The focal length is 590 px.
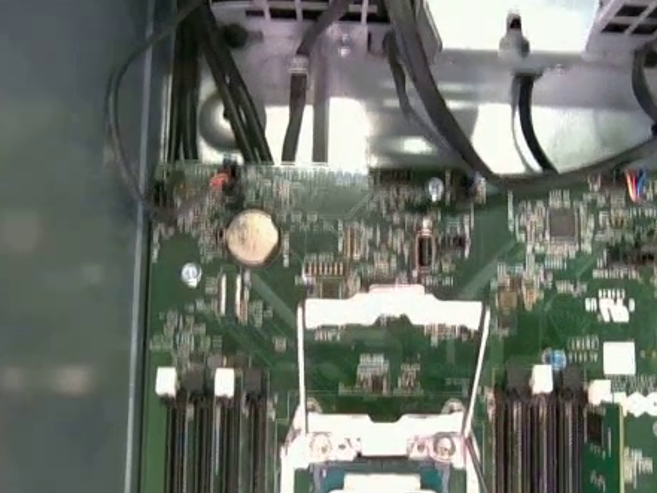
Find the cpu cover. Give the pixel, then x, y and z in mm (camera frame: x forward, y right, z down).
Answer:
[392, 315], at (225, 25, 26)

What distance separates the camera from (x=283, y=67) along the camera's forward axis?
262mm

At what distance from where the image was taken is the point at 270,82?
10.29 inches

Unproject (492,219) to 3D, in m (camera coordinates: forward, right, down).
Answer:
(0.234, 0.065, -0.011)

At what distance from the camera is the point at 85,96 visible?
0.183 metres

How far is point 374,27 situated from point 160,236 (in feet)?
0.409

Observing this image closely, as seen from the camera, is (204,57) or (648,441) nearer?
(648,441)

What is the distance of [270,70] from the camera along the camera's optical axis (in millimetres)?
262

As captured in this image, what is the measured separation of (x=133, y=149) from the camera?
22.2 cm

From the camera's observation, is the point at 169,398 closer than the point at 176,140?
Yes

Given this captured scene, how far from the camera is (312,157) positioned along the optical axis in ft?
0.834

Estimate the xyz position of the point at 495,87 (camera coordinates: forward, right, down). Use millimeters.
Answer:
(256, 72, -69)

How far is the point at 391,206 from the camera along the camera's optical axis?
23.5cm

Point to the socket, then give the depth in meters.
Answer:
(315,474), 0.215 meters

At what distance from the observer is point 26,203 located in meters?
0.148

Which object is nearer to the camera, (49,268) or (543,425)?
(49,268)

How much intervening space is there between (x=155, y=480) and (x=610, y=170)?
21.2cm

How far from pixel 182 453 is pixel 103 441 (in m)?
0.034
